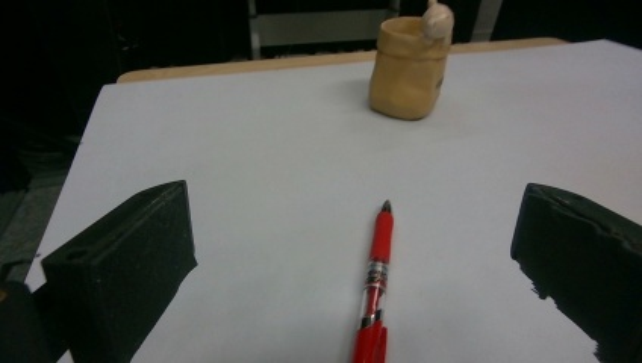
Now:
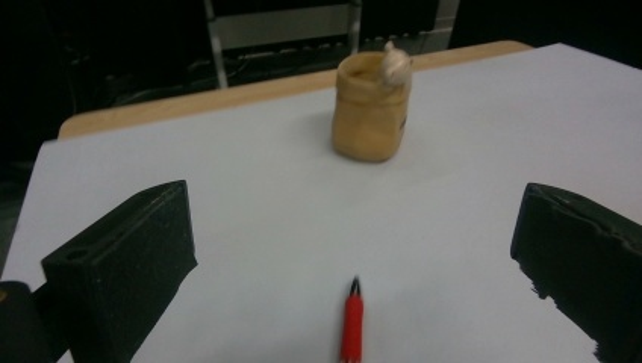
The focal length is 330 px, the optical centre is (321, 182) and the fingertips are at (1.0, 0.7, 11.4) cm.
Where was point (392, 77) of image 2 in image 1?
[434, 27]
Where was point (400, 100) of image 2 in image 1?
[439, 56]
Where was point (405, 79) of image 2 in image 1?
[445, 31]
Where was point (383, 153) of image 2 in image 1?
[418, 110]
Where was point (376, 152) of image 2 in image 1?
[411, 108]
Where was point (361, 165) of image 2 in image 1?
[395, 121]
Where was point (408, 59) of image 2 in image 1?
[450, 13]
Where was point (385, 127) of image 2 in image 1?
[422, 83]
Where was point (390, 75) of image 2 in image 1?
[432, 25]
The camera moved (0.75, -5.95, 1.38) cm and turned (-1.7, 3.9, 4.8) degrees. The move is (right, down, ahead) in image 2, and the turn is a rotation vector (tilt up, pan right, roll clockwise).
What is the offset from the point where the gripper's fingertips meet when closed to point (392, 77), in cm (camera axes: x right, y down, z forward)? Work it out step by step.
In image 1: (434, 27)
Lens distortion: small
With the camera's turn undone = (434, 27) rotated by (1.7, -3.9, -4.8) degrees = (397, 10)
Disparity in y = 10 - 77 = -67 px
Pixels from centre = 10 - 182 = -172 px
Depth = (focal length · move down - pixels from centre · move ahead) / disparity = (330 · (-5.95) - (-172) · 1.38) / (-67) = (-1963.5 - (-237.36)) / (-67) = -1726.14 / (-67) = 25.8 cm
Right of the camera = (x - centre x) · depth / focal length = (392 - 321) · 25.8 / 330 = 5.6 cm
Down from the camera = (y - centre y) · depth / focal length = (77 - 182) · 25.8 / 330 = -8.2 cm
Offset = (right, down, depth) - fingertips = (5.6, -8.2, 25.8) - (1.0, 0.7, 11.4) = (4.6, -8.9, 14.4) cm
Is that point where the fingertips would close? no
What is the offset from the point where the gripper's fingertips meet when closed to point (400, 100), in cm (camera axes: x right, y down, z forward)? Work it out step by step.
In image 1: (439, 56)
Lens distortion: small
With the camera's turn undone = (439, 56) rotated by (1.7, -3.9, -4.8) degrees = (404, 39)
Disparity in y = 39 - 100 = -61 px
Pixels from centre = 39 - 182 = -143 px
Depth = (focal length · move down - pixels from centre · move ahead) / disparity = (330 · (-5.95) - (-143) · 1.38) / (-61) = (-1963.5 - (-197.34)) / (-61) = -1766.16 / (-61) = 29.0 cm
Right of the camera = (x - centre x) · depth / focal length = (400 - 321) · 29.0 / 330 = 6.9 cm
Down from the camera = (y - centre y) · depth / focal length = (100 - 182) · 29.0 / 330 = -7.2 cm
Offset = (right, down, depth) - fingertips = (6.9, -7.2, 29.0) - (1.0, 0.7, 11.4) = (5.9, -7.9, 17.6) cm
Is that point where the fingertips would close? no
